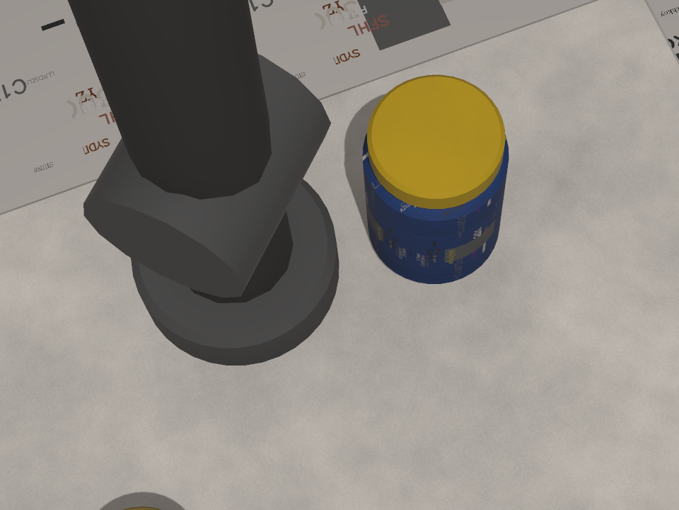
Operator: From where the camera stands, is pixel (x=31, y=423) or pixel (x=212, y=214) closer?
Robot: pixel (x=212, y=214)
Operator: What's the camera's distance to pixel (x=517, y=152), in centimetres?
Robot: 75.0
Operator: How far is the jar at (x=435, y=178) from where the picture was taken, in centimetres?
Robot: 63.2
